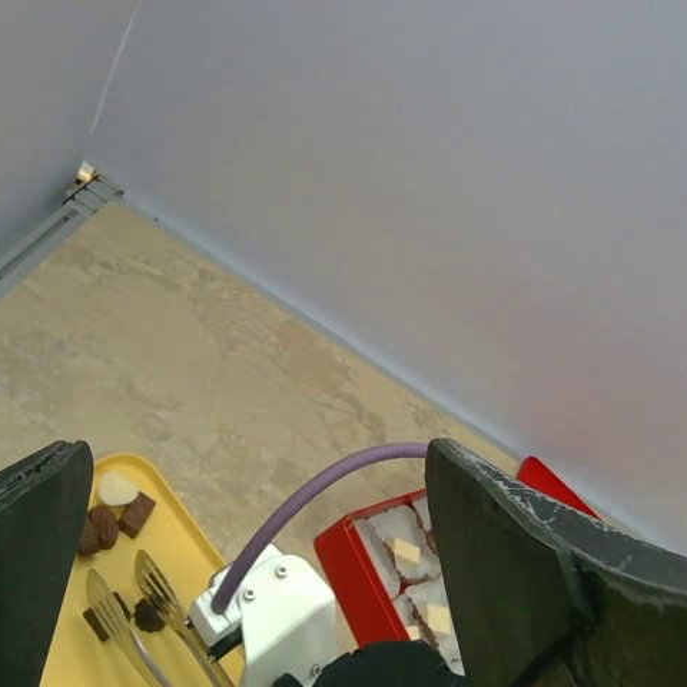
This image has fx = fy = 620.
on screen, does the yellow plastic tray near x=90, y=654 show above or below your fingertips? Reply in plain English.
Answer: The yellow plastic tray near x=90, y=654 appears below the fingertips in the image.
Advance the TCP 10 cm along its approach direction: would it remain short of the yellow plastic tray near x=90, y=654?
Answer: No
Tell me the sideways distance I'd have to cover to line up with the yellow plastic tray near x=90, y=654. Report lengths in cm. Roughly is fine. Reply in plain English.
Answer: 14 cm to the left.
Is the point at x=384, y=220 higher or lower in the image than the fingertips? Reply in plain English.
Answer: In the image, the point at x=384, y=220 appears higher than the fingertips.
